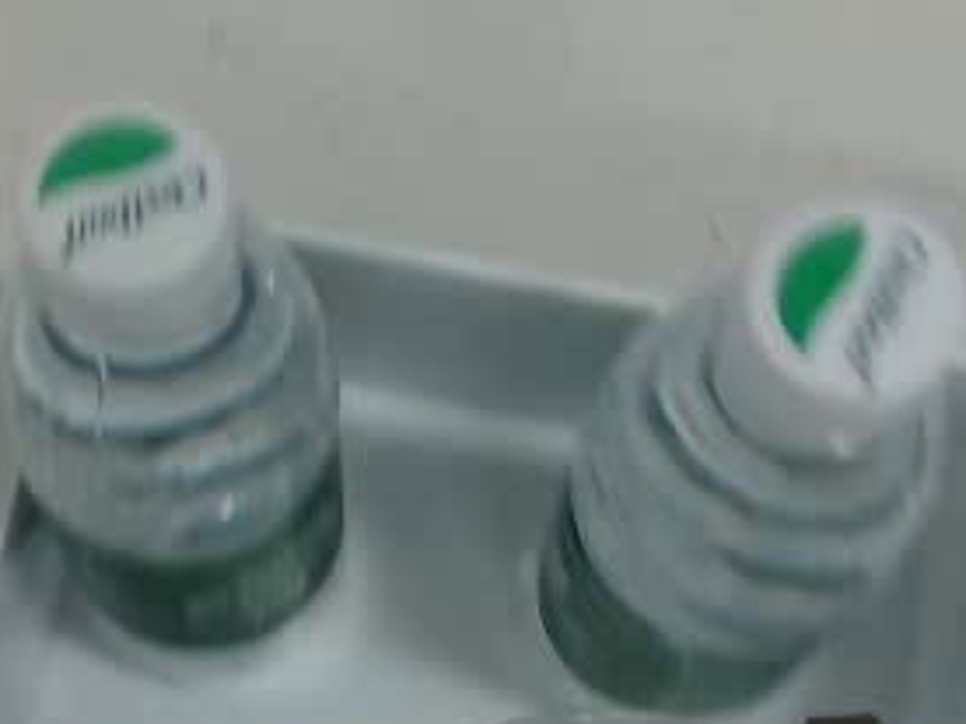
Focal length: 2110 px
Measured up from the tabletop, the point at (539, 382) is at 2.8 cm.
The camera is 46.9 cm above the tabletop.
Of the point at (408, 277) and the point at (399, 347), the point at (408, 277) is higher.
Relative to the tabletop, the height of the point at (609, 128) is 0.0 cm.
